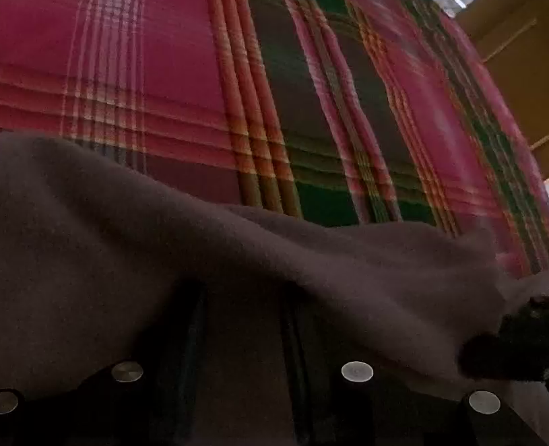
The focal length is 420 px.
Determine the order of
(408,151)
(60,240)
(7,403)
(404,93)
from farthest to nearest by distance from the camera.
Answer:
(404,93) > (408,151) > (60,240) > (7,403)

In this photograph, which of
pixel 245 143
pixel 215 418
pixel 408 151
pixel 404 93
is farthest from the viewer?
pixel 404 93

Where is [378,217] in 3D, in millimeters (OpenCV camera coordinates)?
(54, -2, 210)

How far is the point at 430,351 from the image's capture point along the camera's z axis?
6.19 inches

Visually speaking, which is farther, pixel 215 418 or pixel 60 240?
pixel 215 418

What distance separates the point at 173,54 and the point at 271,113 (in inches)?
2.14

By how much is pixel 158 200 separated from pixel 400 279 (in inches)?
4.14

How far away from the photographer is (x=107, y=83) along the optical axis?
0.469ft

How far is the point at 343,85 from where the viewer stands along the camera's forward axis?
24.9 cm

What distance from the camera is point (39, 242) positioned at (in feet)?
0.278

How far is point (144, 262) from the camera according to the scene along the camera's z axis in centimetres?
10.4

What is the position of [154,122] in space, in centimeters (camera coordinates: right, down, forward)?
(-4.5, -3.8, 14.9)

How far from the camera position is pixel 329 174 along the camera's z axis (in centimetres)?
20.0

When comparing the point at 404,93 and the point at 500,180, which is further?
the point at 500,180

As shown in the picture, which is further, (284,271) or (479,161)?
(479,161)

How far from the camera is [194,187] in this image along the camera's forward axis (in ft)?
0.485

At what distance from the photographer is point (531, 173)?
1.544ft

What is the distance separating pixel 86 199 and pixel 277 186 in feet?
0.307

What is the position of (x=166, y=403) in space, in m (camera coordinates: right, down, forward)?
(-0.020, 0.035, 0.072)

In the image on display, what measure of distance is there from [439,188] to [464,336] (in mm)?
132

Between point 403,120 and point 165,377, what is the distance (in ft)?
0.829

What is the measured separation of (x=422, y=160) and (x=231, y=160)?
0.520ft

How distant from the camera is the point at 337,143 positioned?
0.710ft
